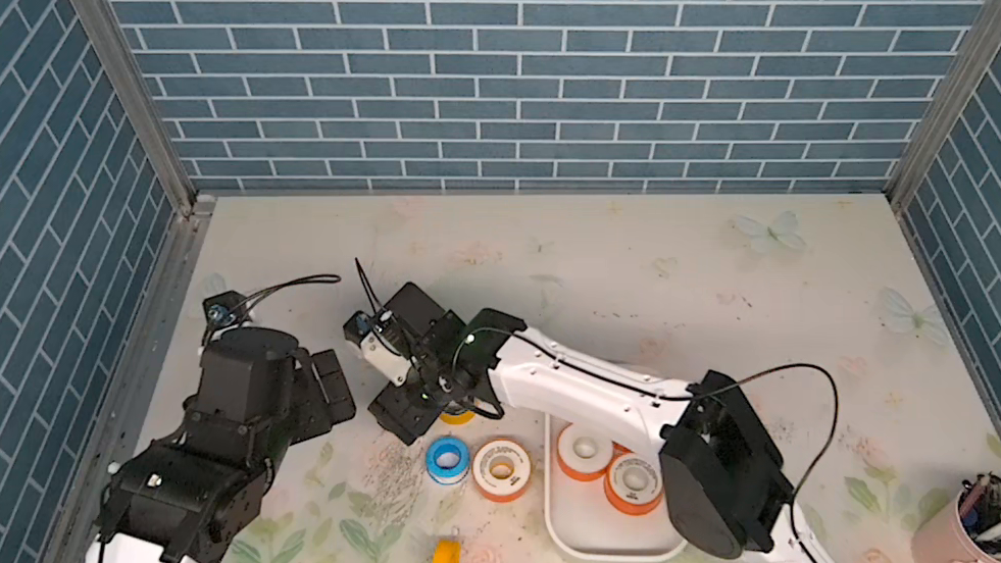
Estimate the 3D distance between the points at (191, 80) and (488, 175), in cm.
47.2
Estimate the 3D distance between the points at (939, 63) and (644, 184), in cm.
46.2
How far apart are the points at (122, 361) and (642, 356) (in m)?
0.746
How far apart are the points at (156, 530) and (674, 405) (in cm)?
37.8
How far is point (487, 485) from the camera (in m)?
0.882
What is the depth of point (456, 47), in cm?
106.4
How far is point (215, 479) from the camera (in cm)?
49.7
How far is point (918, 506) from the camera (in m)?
0.909
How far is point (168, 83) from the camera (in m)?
1.108
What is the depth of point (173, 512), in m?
0.482
